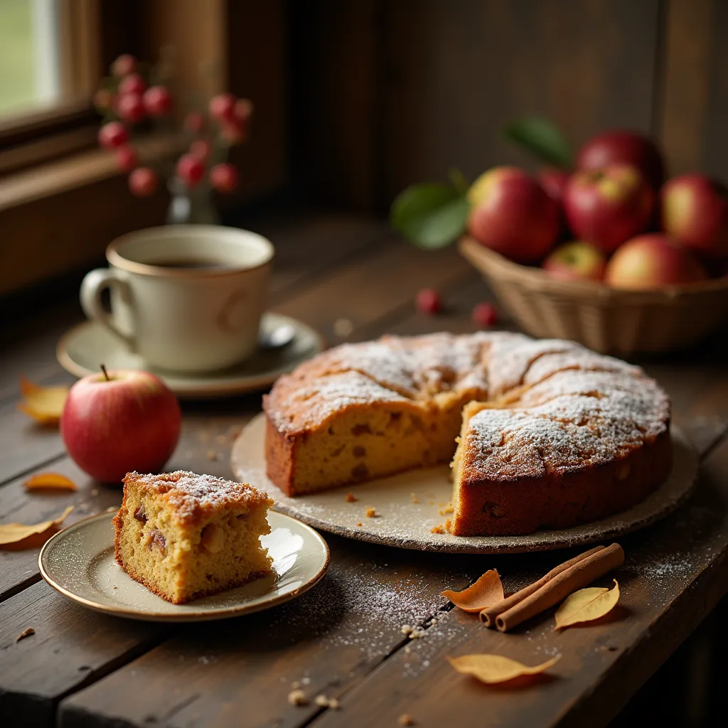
From where the picture was taken, the ceramic saucer at (x=131, y=599) is about 0.879 metres away.
Judging by eye, the white coffee cup is 1.147 metres from the camera.
The z-distance from the camera to the ceramic plate at (x=435, y=502) is 0.997 metres.
